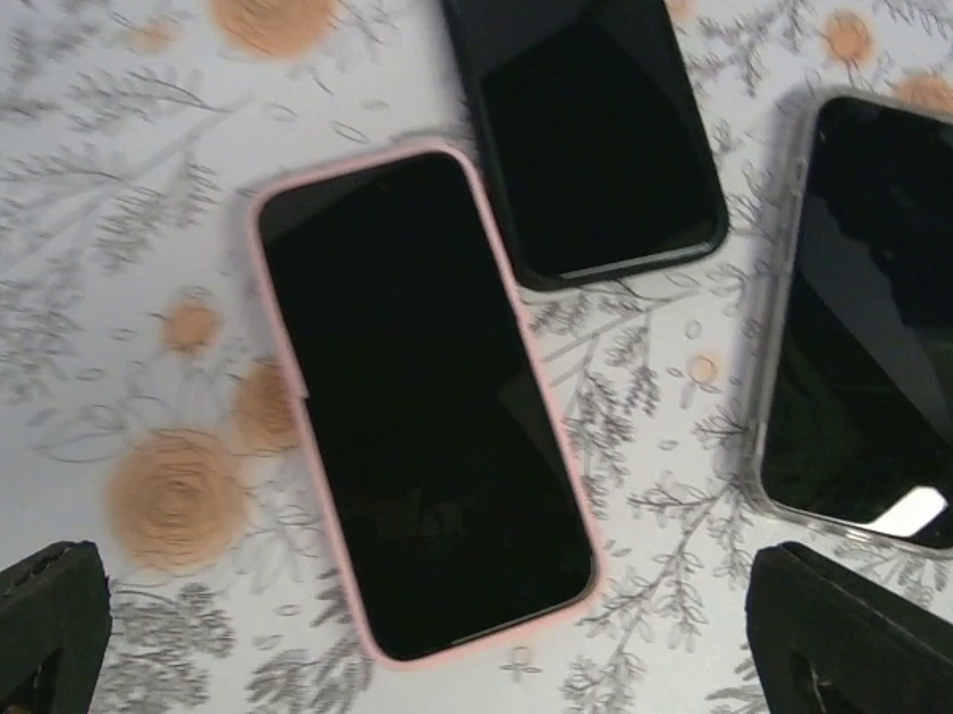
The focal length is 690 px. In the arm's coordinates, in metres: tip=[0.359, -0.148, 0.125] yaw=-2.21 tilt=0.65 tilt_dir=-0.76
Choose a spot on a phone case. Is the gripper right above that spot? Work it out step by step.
Phone case: at (801, 140)
Going straight down, the gripper lands at: (398, 526)
Error right in the image ≈ 0.143 m
Error up in the image ≈ 0.128 m
Image right, in the arm's axes = (cos(yaw), sin(yaw)) = (cos(-2.21), sin(-2.21)) = (-0.597, -0.803)
Image up, in the arm's axes = (-sin(yaw), cos(yaw)) = (0.803, -0.597)
Move = error right × image right + error up × image up = 0.143 × (-0.597, -0.803) + 0.128 × (0.803, -0.597) = (0.017, -0.191) m
Goal = tip + move = (0.359, -0.148) + (0.017, -0.191) = (0.376, -0.339) m
Distance to move = √(0.017² + (-0.191)²) = 0.192 m
Lined up (within 0.02 m)? 0.192 ≥ 0.02, so no
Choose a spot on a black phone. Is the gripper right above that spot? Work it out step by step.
Black phone: at (597, 163)
Going straight down, the gripper lands at: (398, 526)
Error right in the image ≈ 0.068 m
Error up in the image ≈ 0.115 m
Image right, in the arm's axes = (cos(yaw), sin(yaw)) = (cos(-2.21), sin(-2.21)) = (-0.597, -0.803)
Image up, in the arm's axes = (-sin(yaw), cos(yaw)) = (0.803, -0.597)
Move = error right × image right + error up × image up = 0.068 × (-0.597, -0.803) + 0.115 × (0.803, -0.597) = (0.052, -0.123) m
Goal = tip + move = (0.359, -0.148) + (0.052, -0.123) = (0.411, -0.271) m
Distance to move = √(0.052² + (-0.123)²) = 0.134 m
Lined up (within 0.02 m)? 0.134 ≥ 0.02, so no
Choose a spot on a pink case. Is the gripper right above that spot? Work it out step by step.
Pink case: at (429, 144)
Going straight down, the gripper lands at: (398, 526)
Error right in the image ≈ 0.011 m
Error up in the image ≈ 0.119 m
Image right, in the arm's axes = (cos(yaw), sin(yaw)) = (cos(-2.21), sin(-2.21)) = (-0.597, -0.803)
Image up, in the arm's axes = (-sin(yaw), cos(yaw)) = (0.803, -0.597)
Move = error right × image right + error up × image up = 0.011 × (-0.597, -0.803) + 0.119 × (0.803, -0.597) = (0.089, -0.080) m
Goal = tip + move = (0.359, -0.148) + (0.089, -0.080) = (0.448, -0.228) m
Distance to move = √(0.089² + (-0.080)²) = 0.120 m
Lined up (within 0.02 m)? 0.120 ≥ 0.02, so no
